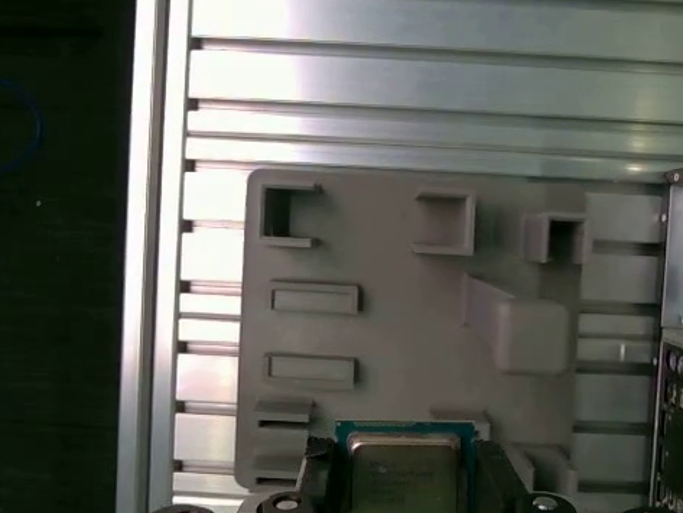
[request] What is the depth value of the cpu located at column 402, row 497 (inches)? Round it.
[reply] 6 in.
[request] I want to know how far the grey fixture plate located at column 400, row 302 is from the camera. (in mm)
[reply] It's 367 mm away.
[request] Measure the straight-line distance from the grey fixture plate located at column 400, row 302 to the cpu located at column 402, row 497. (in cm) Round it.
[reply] That's roughly 21 cm.
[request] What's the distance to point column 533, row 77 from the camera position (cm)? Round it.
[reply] Depth: 36 cm.
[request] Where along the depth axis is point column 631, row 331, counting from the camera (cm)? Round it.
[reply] Point column 631, row 331 sits about 37 cm away.
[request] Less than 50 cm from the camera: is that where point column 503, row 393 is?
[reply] Yes
